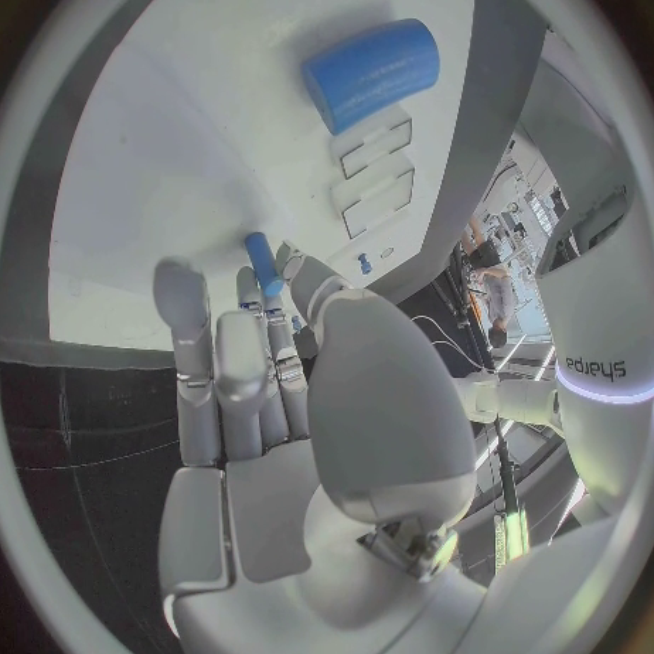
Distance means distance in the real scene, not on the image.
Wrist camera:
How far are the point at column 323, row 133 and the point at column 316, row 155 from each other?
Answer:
approx 1.3 cm
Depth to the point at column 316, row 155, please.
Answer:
Roughly 10.6 cm.
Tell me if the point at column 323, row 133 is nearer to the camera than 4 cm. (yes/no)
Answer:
No
